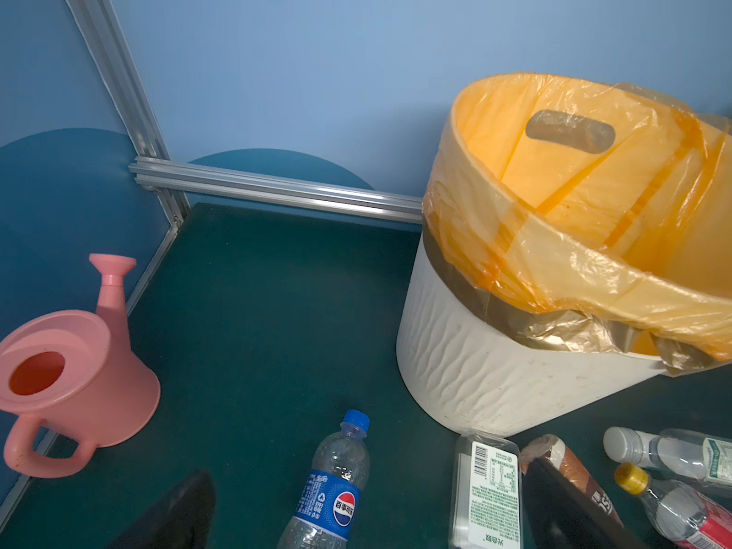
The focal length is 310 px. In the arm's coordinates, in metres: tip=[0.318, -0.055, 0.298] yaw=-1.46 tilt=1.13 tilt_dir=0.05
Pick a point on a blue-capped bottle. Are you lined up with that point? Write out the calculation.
Blue-capped bottle: pixel (335, 488)
Spot straight below the gripper: (326, 533)
Offset right in the image ≈ 0.006 m
Offset up in the image ≈ 0.033 m
Image right, in the arm's axes = (cos(yaw), sin(yaw)) = (cos(-1.46), sin(-1.46)) = (0.111, -0.994)
Image up, in the arm's axes = (-sin(yaw), cos(yaw)) = (0.994, 0.111)
Move = offset right · image right + offset up · image up = 0.006 · (0.111, -0.994) + 0.033 · (0.994, 0.111) = (0.033, -0.002) m
New position = tip + move = (0.318, -0.055) + (0.033, -0.002) = (0.351, -0.057) m
Length of the move = √(0.033² + (-0.002)²) = 0.033 m
Lined up (within 0.02 m)? 0.033 ≥ 0.02, so no
